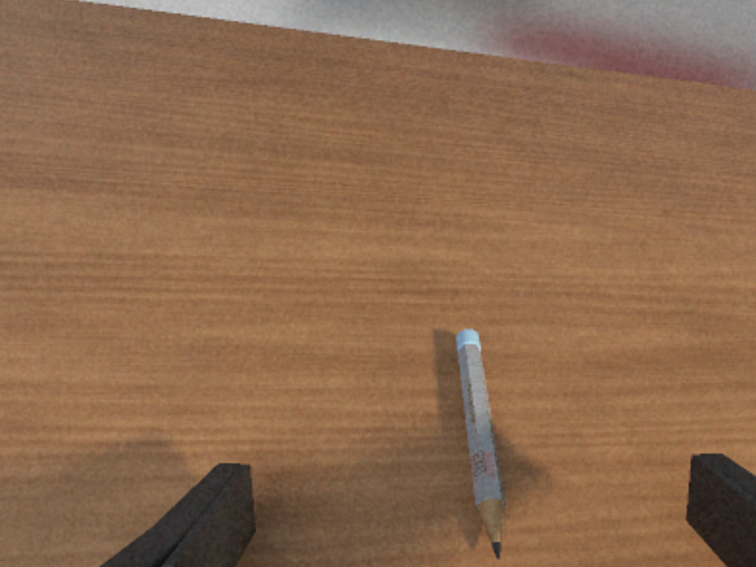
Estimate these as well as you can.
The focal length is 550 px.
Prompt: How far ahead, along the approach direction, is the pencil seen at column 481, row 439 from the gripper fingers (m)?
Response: Close to 0.033 m.

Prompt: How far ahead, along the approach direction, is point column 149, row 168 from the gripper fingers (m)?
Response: Close to 0.182 m.

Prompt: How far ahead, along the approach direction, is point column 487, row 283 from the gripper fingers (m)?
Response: Close to 0.127 m.

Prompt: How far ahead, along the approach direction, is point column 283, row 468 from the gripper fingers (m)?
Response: Close to 0.025 m.

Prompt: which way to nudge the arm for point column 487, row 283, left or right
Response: Right!

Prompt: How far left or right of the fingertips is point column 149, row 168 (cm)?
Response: 15.7 cm left to line up with point column 149, row 168.

